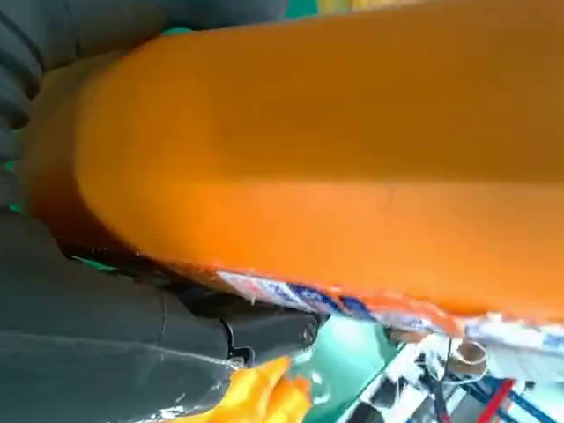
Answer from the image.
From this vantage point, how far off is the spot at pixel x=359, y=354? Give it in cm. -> That's 59.3 cm.
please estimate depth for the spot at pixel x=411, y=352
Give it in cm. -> It's 72.2 cm away.
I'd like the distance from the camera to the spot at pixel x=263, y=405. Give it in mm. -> About 322 mm from the camera.
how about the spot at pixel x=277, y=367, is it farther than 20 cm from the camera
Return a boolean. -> True
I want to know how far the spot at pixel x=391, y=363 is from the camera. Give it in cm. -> It's 70.8 cm away.
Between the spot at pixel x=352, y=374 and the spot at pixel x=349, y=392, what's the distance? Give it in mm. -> 56 mm
